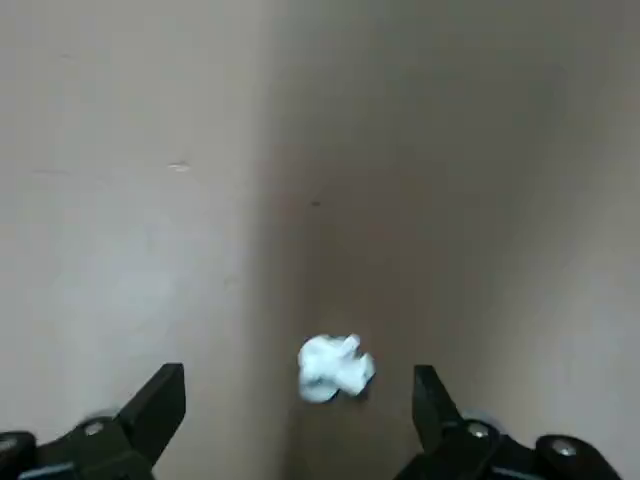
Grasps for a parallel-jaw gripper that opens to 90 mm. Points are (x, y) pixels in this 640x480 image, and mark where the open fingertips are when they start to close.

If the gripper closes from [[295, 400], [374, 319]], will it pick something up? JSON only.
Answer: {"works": false, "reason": "slips"}

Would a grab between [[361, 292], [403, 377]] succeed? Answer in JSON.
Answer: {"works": false, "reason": "misses"}

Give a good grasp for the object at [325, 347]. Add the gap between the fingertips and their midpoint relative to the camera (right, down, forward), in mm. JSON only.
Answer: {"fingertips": [[311, 310], [356, 407]], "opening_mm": 88, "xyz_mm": [10, 88, 296]}

